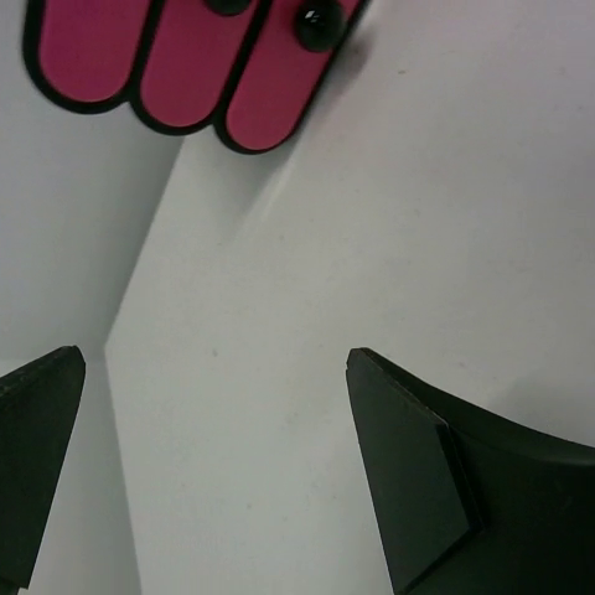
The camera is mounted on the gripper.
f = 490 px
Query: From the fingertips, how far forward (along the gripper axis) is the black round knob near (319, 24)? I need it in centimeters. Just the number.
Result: 20.8
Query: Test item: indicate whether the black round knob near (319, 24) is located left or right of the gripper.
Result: right
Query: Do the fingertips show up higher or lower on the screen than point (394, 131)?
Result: lower
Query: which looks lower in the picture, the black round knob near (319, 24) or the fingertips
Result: the fingertips
